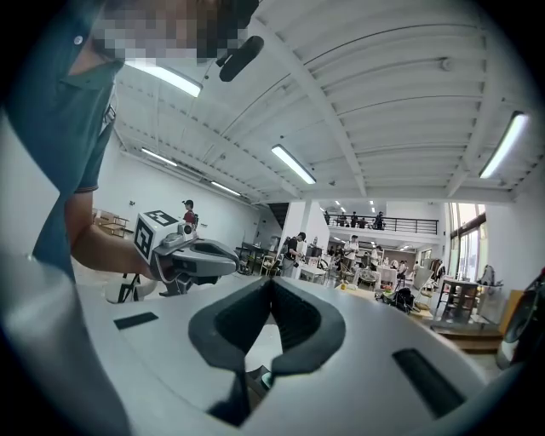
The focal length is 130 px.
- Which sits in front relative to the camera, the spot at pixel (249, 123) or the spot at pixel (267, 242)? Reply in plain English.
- Of the spot at pixel (267, 242) and the spot at pixel (249, 123), the one nearer the lens is the spot at pixel (249, 123).
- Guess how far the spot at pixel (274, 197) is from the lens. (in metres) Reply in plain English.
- From the viewpoint of this photo, the spot at pixel (274, 197) is 4.46 metres away.
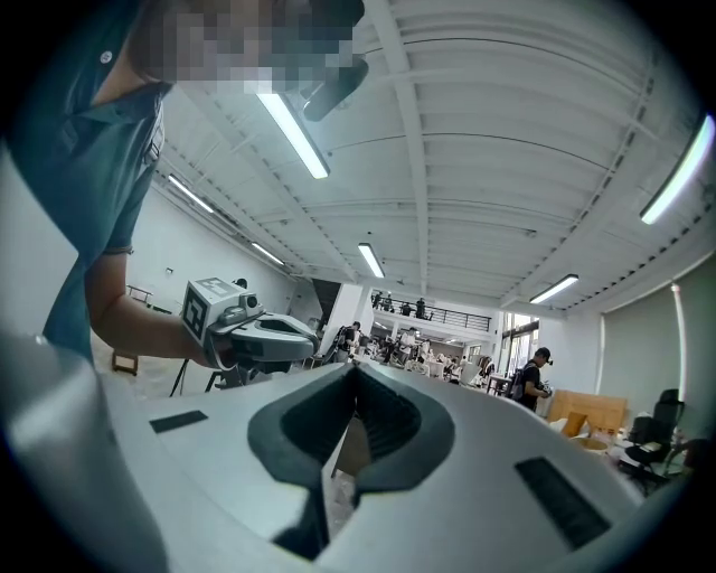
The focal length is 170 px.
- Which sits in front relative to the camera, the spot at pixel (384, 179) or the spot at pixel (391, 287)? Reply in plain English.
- Of the spot at pixel (391, 287) and the spot at pixel (384, 179), the one nearer the lens is the spot at pixel (384, 179).
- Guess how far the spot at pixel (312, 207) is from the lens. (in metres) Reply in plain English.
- From the viewpoint of this photo, the spot at pixel (312, 207) is 2.39 metres away.
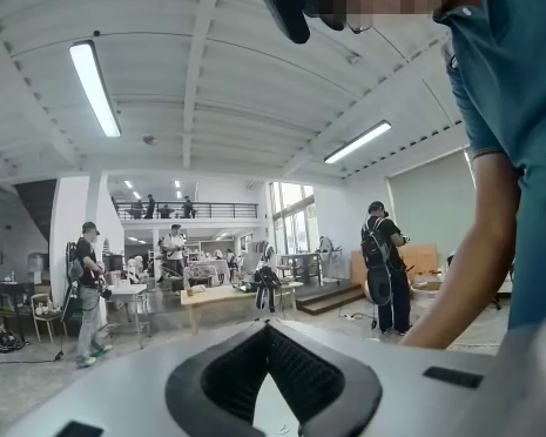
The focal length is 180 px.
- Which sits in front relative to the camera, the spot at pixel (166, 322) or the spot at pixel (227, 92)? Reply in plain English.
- Of the spot at pixel (227, 92) and the spot at pixel (166, 322), the one nearer the lens is the spot at pixel (227, 92).
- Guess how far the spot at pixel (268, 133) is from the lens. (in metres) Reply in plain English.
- From the viewpoint of this photo, the spot at pixel (268, 133) is 2.44 metres away.
